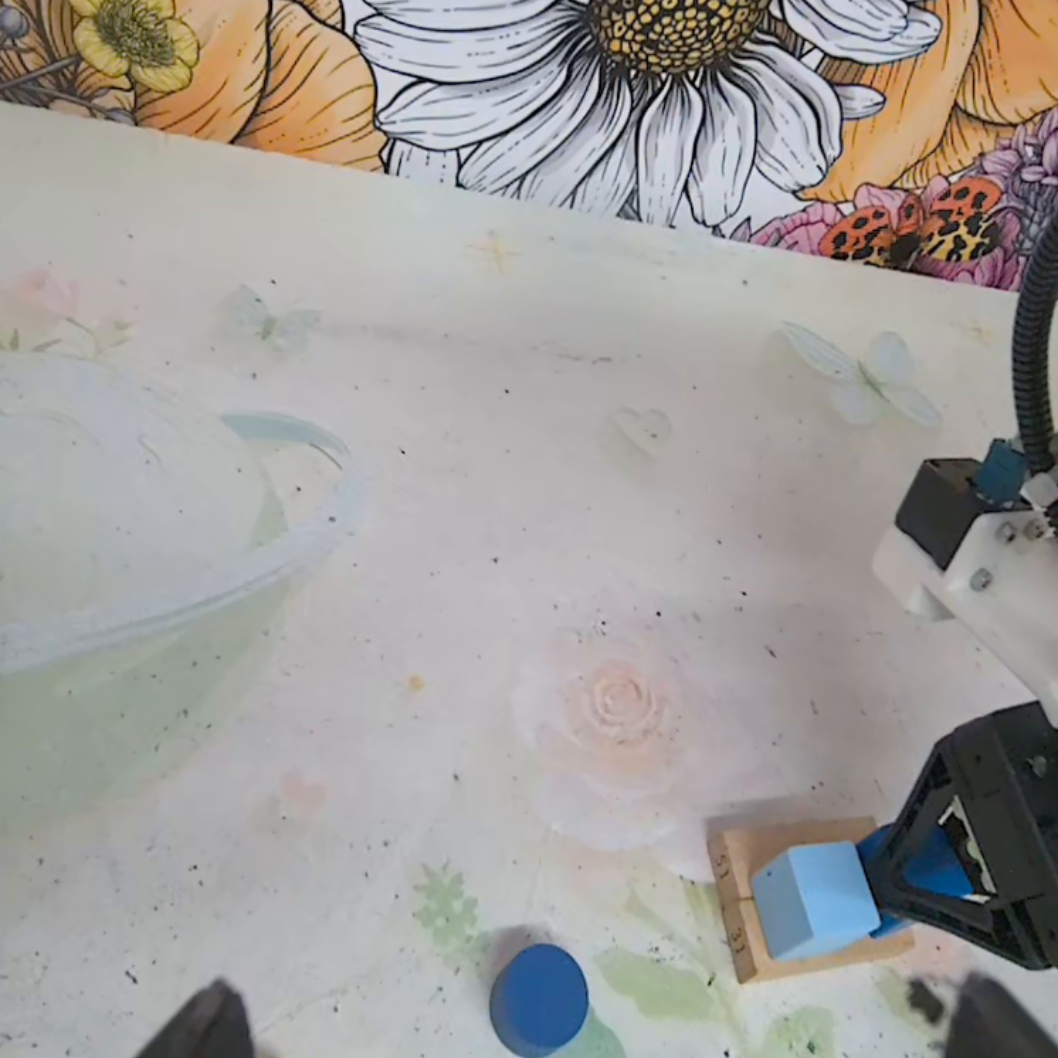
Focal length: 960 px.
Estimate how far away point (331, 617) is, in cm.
38.0
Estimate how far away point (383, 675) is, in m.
0.375
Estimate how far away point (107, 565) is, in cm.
35.9
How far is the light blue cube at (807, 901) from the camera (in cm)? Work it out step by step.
Physical size ≈ 4.0 cm
Opposite edges: (760, 919), (865, 881)
Size in pixels = sqrt((865 - 760)^2 + (919 - 881)^2) = 112 px
Distance from the camera = focal length * physical size / size in pixels = 960 * 4.0 / 112 = 34.3 cm
